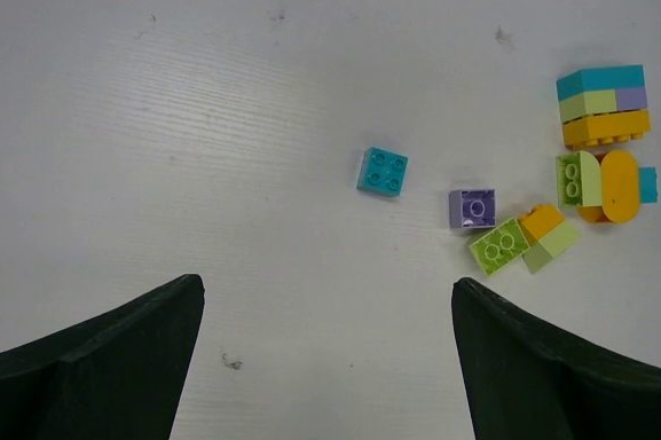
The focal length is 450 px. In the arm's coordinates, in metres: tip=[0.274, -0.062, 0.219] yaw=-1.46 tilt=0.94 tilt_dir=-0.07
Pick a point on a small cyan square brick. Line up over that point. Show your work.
Small cyan square brick: pixel (384, 171)
Spot straight below the gripper: (271, 266)
Error right in the image ≈ 0.084 m
Error up in the image ≈ 0.073 m
Image right, in the arm's axes = (cos(yaw), sin(yaw)) = (cos(-1.46), sin(-1.46)) = (0.111, -0.994)
Image up, in the arm's axes = (-sin(yaw), cos(yaw)) = (0.994, 0.111)
Move = error right × image right + error up × image up = 0.084 × (0.111, -0.994) + 0.073 × (0.994, 0.111) = (0.082, -0.075) m
Goal = tip + move = (0.274, -0.062) + (0.082, -0.075) = (0.356, -0.137) m
Distance to move = √(0.082² + (-0.075)²) = 0.111 m
Lined up already (within 0.02 m)? 0.111 ≥ 0.02, so no
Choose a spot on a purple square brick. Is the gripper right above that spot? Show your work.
Purple square brick: pixel (472, 207)
Spot straight below the gripper: (271, 266)
Error right in the image ≈ 0.162 m
Error up in the image ≈ 0.047 m
Image right, in the arm's axes = (cos(yaw), sin(yaw)) = (cos(-1.46), sin(-1.46)) = (0.111, -0.994)
Image up, in the arm's axes = (-sin(yaw), cos(yaw)) = (0.994, 0.111)
Move = error right × image right + error up × image up = 0.162 × (0.111, -0.994) + 0.047 × (0.994, 0.111) = (0.065, -0.156) m
Goal = tip + move = (0.274, -0.062) + (0.065, -0.156) = (0.339, -0.218) m
Distance to move = √(0.065² + (-0.156)²) = 0.169 m
Lined up (within 0.02 m)? 0.169 ≥ 0.02, so no
